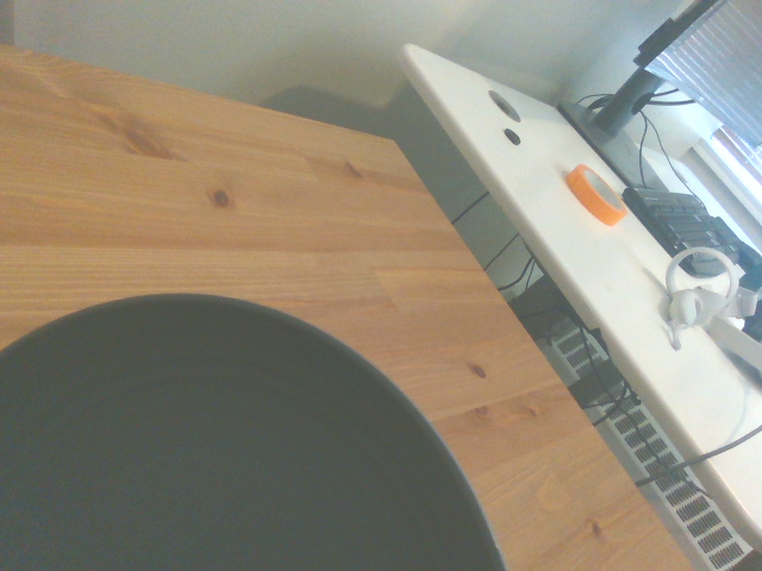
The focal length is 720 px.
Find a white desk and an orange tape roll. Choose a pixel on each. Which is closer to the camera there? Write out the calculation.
White desk: at (620, 286), depth ~ 95.7 cm
Orange tape roll: at (594, 193), depth ~ 109.4 cm
Compare the depths: 95.7 < 109.4
Closer: white desk
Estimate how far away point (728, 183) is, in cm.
261.5
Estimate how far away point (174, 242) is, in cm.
44.9
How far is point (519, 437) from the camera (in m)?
0.566
